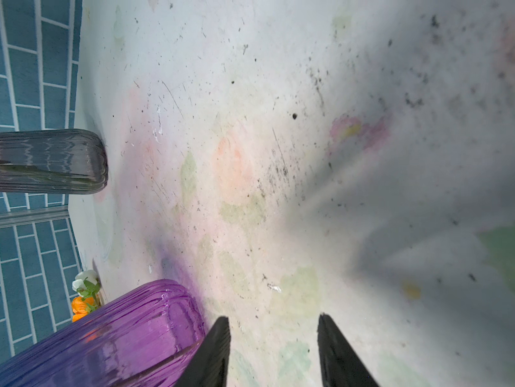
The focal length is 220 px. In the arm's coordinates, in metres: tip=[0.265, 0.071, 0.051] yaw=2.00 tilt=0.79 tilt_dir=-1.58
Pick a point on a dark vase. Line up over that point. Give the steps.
Dark vase: at (45, 162)
Going straight down, the gripper lands at: (318, 284)
Gap right in the picture ~ -0.425 m
Gap up in the picture ~ 0.066 m
Picture right, in the arm's axes = (cos(yaw), sin(yaw)) = (cos(2.00), sin(2.00)) = (-0.416, 0.909)
Picture up, in the arm's axes = (-sin(yaw), cos(yaw)) = (-0.909, -0.416)
Move = gap right * picture right + gap up * picture up = -0.425 * (-0.416, 0.909) + 0.066 * (-0.909, -0.416) = (0.117, -0.414) m
New position = tip + move = (0.265, 0.071) + (0.117, -0.414) = (0.382, -0.343) m
Distance to move = sqrt(0.117**2 + (-0.414)**2) = 0.430 m
Lined up to begin with (within 0.02 m)? 0.430 >= 0.02, so no
